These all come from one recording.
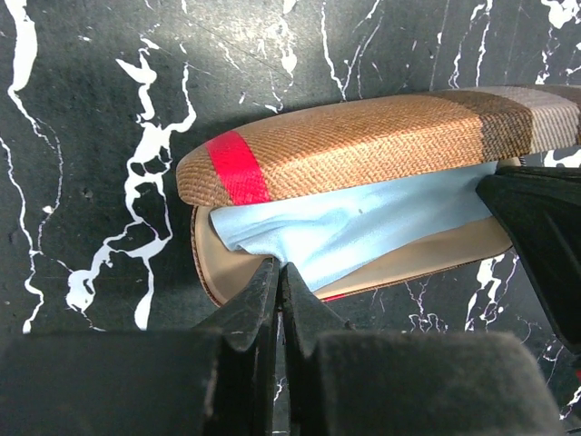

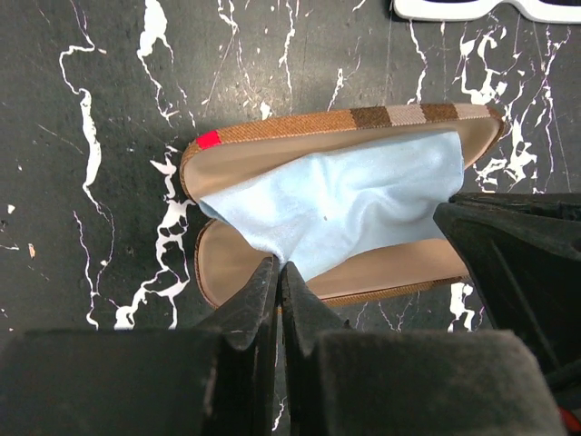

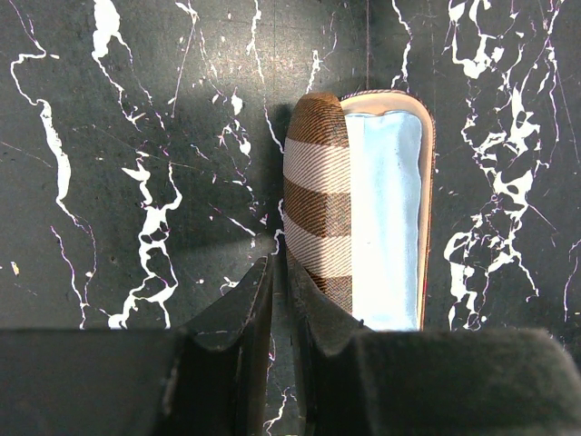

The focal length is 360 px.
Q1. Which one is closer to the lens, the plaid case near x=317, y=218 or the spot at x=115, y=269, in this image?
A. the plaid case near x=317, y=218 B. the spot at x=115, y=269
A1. A

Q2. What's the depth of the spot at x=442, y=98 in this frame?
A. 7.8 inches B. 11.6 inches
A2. A

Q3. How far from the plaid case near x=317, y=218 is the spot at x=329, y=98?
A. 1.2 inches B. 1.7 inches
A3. B

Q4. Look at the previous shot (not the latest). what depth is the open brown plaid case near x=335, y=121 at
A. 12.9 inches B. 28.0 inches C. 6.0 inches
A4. C

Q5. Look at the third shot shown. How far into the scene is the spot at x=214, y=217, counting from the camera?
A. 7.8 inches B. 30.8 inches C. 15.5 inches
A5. A

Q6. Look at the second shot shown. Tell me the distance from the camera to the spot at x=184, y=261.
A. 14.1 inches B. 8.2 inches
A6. B

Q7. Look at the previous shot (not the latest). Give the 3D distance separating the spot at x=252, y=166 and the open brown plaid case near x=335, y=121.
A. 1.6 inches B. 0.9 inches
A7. A

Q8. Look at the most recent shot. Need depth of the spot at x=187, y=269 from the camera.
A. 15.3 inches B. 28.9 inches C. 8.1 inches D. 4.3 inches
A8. C

